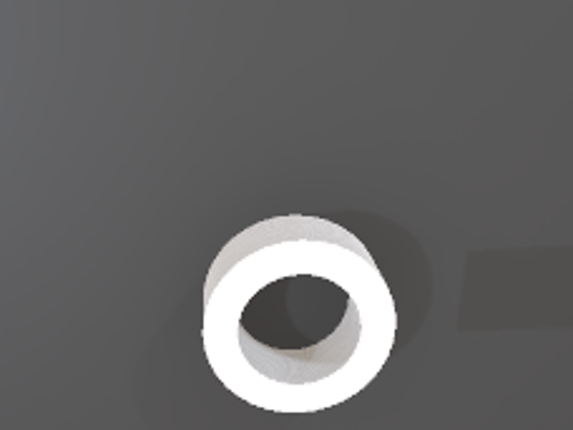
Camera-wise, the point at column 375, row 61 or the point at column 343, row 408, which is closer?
Closer: the point at column 375, row 61

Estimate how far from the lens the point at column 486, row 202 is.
Its depth is about 8 inches.

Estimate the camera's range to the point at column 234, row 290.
7 inches.

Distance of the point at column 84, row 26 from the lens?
That's 7 inches.

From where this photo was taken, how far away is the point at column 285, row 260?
Approximately 7 inches.

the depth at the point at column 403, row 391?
That's 9 inches.

